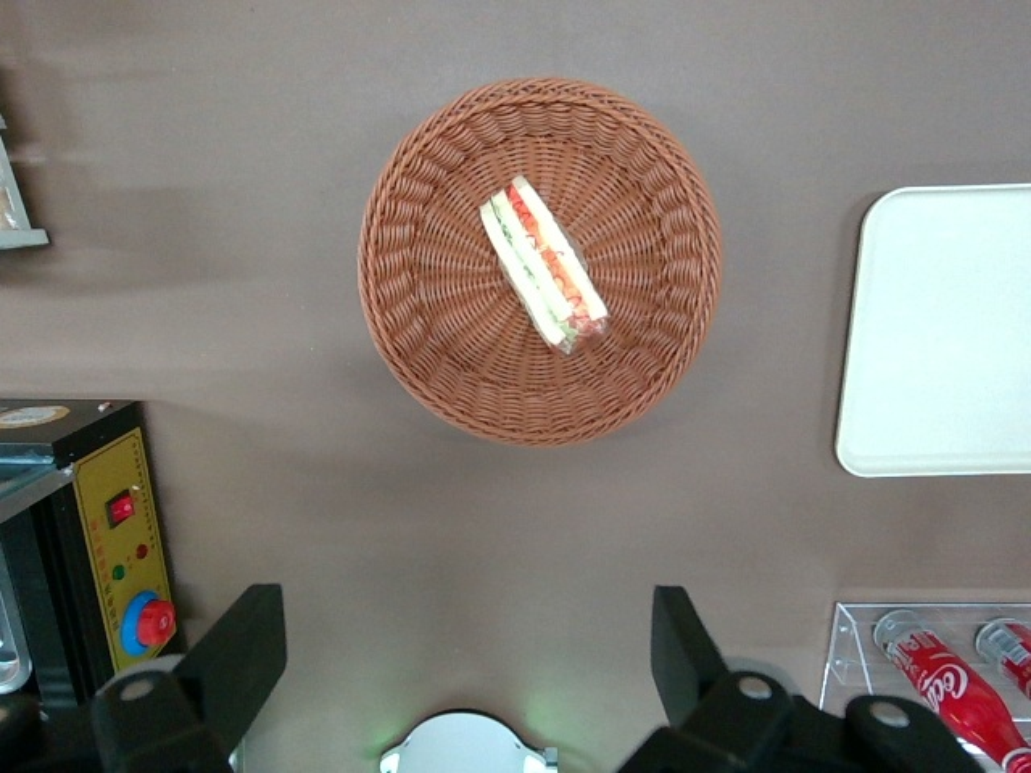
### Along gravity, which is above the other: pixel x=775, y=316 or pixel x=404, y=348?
pixel x=404, y=348

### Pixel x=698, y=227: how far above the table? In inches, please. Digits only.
2.3

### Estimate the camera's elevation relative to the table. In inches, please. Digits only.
22.2

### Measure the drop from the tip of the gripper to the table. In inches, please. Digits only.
16.7

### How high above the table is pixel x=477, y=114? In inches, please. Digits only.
1.9

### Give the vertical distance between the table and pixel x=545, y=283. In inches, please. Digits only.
4.0

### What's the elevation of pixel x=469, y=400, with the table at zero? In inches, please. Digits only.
1.3

